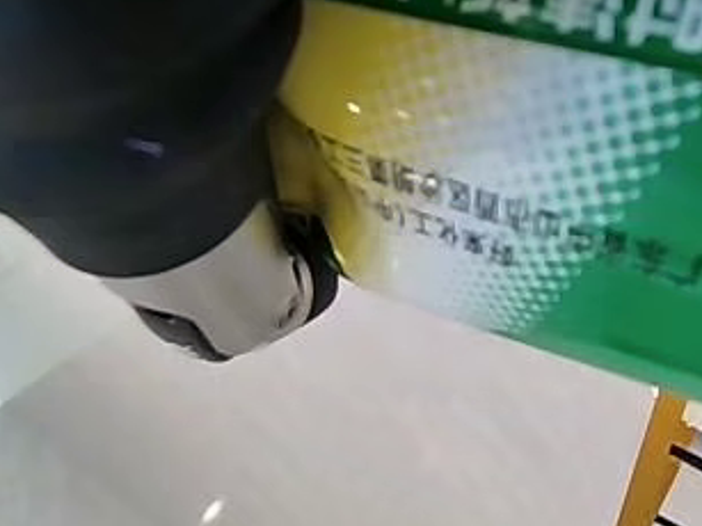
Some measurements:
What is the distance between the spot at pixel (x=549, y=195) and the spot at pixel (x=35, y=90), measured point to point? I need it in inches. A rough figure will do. 2 inches
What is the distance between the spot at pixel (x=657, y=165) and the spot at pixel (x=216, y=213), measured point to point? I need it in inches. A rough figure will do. 2 inches
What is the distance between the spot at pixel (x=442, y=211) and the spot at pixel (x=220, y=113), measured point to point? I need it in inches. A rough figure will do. 1 inch
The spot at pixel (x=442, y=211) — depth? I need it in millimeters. 79 millimeters
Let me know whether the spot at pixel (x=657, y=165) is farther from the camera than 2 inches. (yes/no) yes
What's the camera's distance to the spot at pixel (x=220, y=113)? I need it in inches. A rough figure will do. 3 inches
